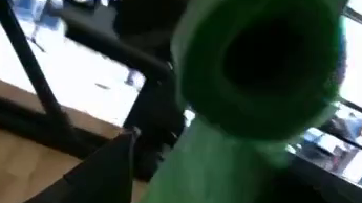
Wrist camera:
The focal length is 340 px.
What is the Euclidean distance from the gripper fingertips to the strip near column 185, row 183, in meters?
0.017 meters
